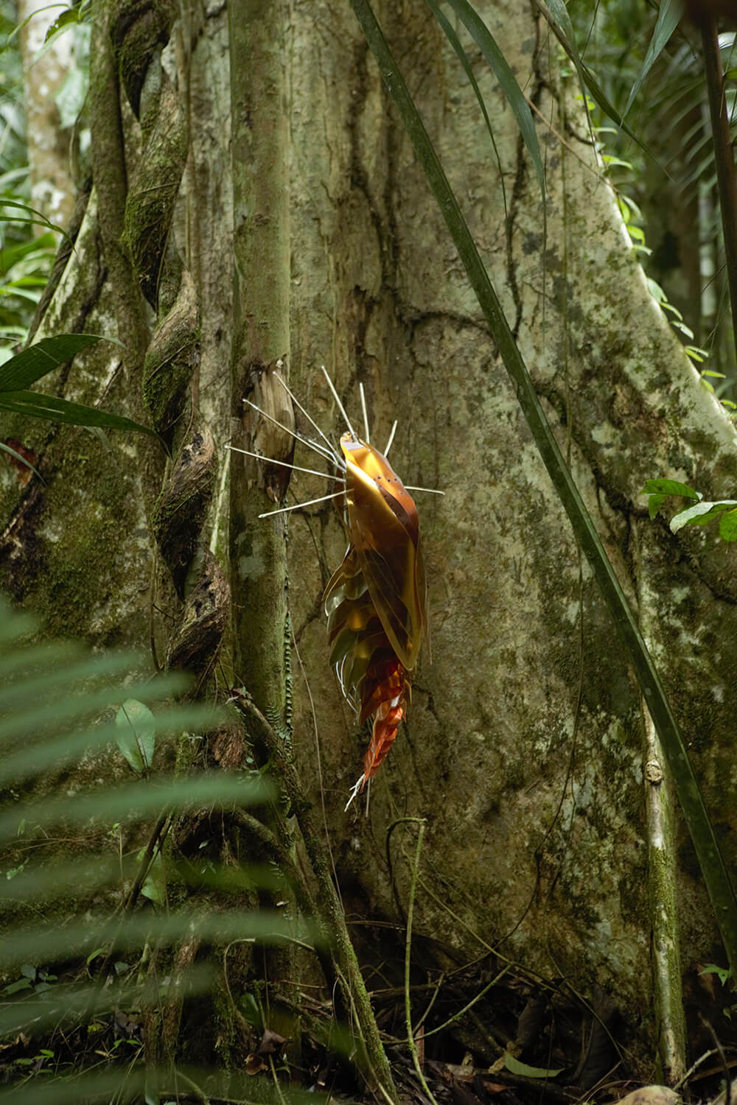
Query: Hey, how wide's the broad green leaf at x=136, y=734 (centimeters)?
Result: approx. 6 cm
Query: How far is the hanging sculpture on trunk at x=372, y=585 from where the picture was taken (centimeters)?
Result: approx. 198 cm
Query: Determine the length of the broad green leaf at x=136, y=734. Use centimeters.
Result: approx. 11 cm
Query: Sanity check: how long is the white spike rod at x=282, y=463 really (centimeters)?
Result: approx. 19 cm
